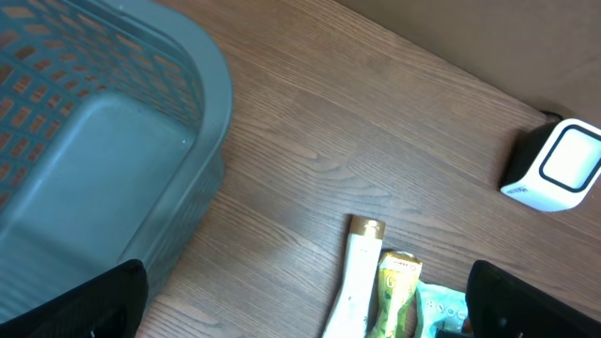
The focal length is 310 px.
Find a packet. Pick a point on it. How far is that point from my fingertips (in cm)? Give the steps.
Where the fingertips would meet: at (299, 278), depth ≈ 9.5 cm
Packet: at (399, 268), depth ≈ 41.8 cm
Ahead = object depth − fingertip depth = 41.8 − 9.5 = 32.3 cm
Right of the fingertips ≈ 13.5 cm
Down from the fingertips ≈ 10.2 cm
Straight-line distance = √(ahead² + right² + down²) = √(32.3² + 13.5² + 10.2²) = 36.5 cm
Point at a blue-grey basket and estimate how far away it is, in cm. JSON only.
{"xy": [117, 94], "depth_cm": 44.2}
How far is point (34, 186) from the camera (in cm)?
42.4
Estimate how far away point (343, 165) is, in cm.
47.7
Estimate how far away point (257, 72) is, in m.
0.49
